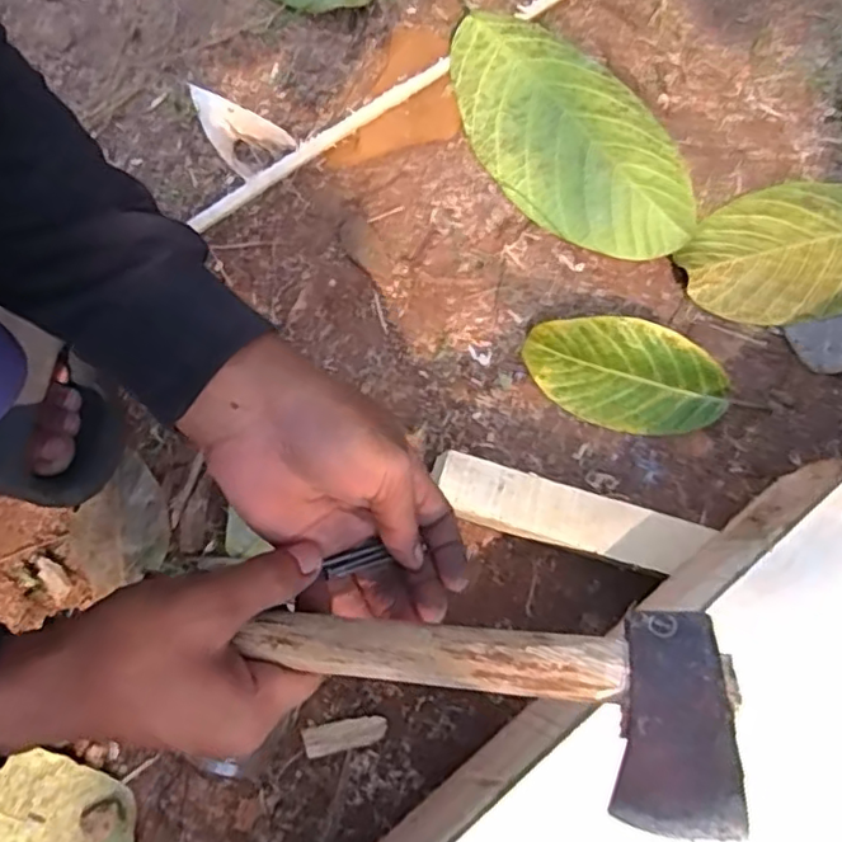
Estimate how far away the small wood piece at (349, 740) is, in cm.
47.4
